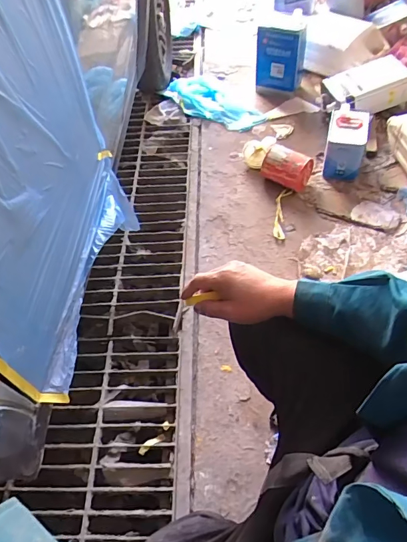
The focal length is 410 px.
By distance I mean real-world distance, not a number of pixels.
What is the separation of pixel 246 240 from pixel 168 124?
2.003 ft

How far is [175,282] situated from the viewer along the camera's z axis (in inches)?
43.56

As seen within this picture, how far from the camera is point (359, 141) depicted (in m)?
1.23

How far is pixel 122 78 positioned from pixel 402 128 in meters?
1.02

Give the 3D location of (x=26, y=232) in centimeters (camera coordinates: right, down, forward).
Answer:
(-25.2, -5.5, 59.1)

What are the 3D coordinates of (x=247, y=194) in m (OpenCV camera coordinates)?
(0.138, -0.243, 1.317)

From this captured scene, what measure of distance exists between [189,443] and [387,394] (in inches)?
25.09

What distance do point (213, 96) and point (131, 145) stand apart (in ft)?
1.27

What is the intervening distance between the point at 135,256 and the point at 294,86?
956 mm

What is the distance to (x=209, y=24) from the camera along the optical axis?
1.93 m

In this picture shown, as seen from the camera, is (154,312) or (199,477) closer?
(199,477)

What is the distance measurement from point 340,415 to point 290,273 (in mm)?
603

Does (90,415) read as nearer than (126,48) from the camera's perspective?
Yes

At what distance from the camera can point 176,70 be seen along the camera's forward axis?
5.569 feet

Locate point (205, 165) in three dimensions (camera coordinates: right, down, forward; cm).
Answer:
(0.8, -35.2, 138.8)

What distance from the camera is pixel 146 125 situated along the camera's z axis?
1.52 m

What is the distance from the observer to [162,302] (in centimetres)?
106.4

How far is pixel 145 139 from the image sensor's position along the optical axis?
1.48m

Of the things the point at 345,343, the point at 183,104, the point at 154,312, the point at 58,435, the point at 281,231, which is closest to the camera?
the point at 345,343

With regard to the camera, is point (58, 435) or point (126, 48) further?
point (126, 48)

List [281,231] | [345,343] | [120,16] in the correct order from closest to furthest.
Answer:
[345,343] → [281,231] → [120,16]

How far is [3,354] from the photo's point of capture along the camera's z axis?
0.55 metres

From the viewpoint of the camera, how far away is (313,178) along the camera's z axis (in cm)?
136.0
